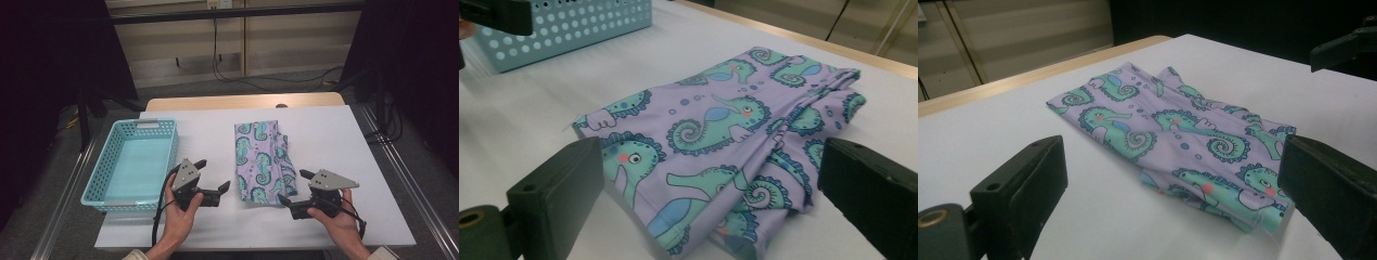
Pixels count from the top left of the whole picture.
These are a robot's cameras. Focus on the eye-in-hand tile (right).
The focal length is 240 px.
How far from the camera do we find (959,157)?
247mm

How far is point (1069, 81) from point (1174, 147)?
0.250 metres

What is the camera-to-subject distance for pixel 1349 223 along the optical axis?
6.4 cm

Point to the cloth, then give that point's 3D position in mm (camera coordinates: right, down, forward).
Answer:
(1178, 134), at (31, 5, 238)

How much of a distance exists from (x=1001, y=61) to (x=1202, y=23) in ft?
3.649

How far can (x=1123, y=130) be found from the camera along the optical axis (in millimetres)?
256

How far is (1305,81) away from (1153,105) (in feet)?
0.958

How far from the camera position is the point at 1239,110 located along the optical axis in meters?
0.301

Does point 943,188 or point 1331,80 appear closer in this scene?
point 943,188

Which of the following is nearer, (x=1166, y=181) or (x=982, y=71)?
(x=1166, y=181)

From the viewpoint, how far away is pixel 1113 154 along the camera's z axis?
0.255 meters

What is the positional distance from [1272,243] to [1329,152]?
14.1 centimetres

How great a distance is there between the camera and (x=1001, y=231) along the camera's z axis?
0.198 ft

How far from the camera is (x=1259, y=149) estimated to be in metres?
0.230

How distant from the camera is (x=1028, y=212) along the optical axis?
68 mm

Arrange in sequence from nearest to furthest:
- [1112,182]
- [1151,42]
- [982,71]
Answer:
1. [1112,182]
2. [1151,42]
3. [982,71]

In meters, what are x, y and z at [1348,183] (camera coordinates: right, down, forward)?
(0.055, 0.015, 0.063)

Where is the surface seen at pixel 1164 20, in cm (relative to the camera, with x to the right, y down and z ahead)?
(9.6, -63.8, 137.3)
